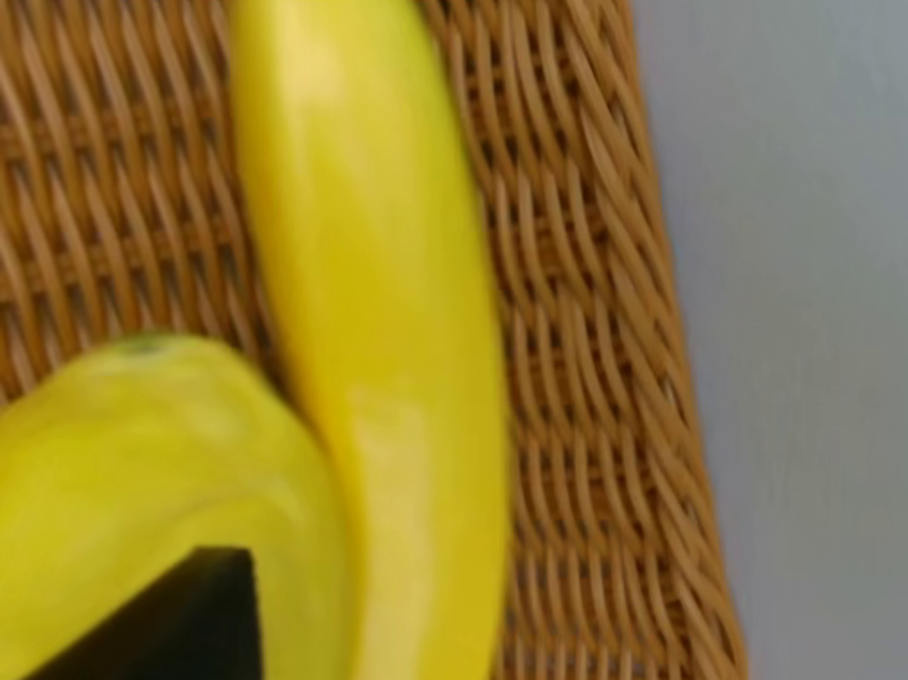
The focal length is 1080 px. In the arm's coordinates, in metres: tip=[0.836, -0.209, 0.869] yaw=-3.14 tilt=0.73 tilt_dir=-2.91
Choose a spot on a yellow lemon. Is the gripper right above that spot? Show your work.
Yellow lemon: at (146, 501)
Going straight down, the gripper lands at: (347, 461)
Offset right in the image ~ -0.031 m
Offset up in the image ~ 0.003 m
Image right, in the arm's axes = (cos(yaw), sin(yaw)) = (cos(-3.14), sin(-3.14)) = (-1.000, -0.002)
Image up, in the arm's axes = (-sin(yaw), cos(yaw)) = (0.002, -1.000)
Move = offset right * image right + offset up * image up = -0.031 * (-1.000, -0.002) + 0.003 * (0.002, -1.000) = (0.031, -0.003) m
New position = tip + move = (0.836, -0.209) + (0.031, -0.003) = (0.867, -0.212) m
Length of the move = sqrt(0.031**2 + (-0.003)**2) = 0.031 m
Lined up (within 0.02 m)? 0.031 >= 0.02, so no
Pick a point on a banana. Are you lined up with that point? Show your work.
Banana: at (380, 335)
Going straight down, the gripper lands at: (347, 461)
Offset right in the image ~ 0.006 m
Offset up in the image ~ 0.018 m
Image right, in the arm's axes = (cos(yaw), sin(yaw)) = (cos(-3.14), sin(-3.14)) = (-1.000, -0.002)
Image up, in the arm's axes = (-sin(yaw), cos(yaw)) = (0.002, -1.000)
Move = offset right * image right + offset up * image up = 0.006 * (-1.000, -0.002) + 0.018 * (0.002, -1.000) = (-0.006, -0.018) m
New position = tip + move = (0.836, -0.209) + (-0.006, -0.018) = (0.830, -0.227) m
Length of the move = sqrt((-0.006)**2 + (-0.018)**2) = 0.019 m
Lined up (within 0.02 m)? 0.019 < 0.02, so yes
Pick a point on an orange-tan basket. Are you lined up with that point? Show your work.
Orange-tan basket: at (576, 245)
Going straight down, the gripper lands at: (347, 461)
Offset right in the image ~ 0.044 m
Offset up in the image ~ 0.028 m
Image right, in the arm's axes = (cos(yaw), sin(yaw)) = (cos(-3.14), sin(-3.14)) = (-1.000, -0.002)
Image up, in the arm's axes = (-sin(yaw), cos(yaw)) = (0.002, -1.000)
Move = offset right * image right + offset up * image up = 0.044 * (-1.000, -0.002) + 0.028 * (0.002, -1.000) = (-0.044, -0.028) m
New position = tip + move = (0.836, -0.209) + (-0.044, -0.028) = (0.792, -0.237) m
Length of the move = sqrt((-0.044)**2 + (-0.028)**2) = 0.052 m
Lined up (within 0.02 m)? 0.052 >= 0.02, so no
